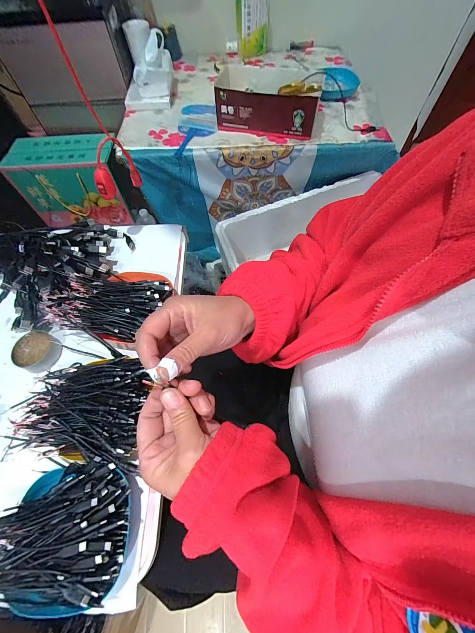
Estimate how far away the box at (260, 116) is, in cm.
65.1
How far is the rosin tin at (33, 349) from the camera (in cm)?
43.3
